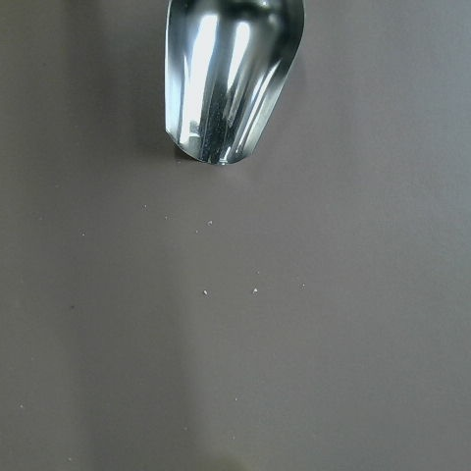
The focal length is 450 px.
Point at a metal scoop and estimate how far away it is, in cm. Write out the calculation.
Location: (224, 68)
Opposite edges: (164, 82), (285, 82)
Size in pixels = 285 - 164 = 121 px
Actual size: about 8.9 cm
Distance from the camera = focal length * actual size / size in pixels = 450 * 8.9 / 121 = 33.1 cm
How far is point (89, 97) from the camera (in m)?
0.36
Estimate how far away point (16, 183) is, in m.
0.36
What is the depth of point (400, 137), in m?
0.35
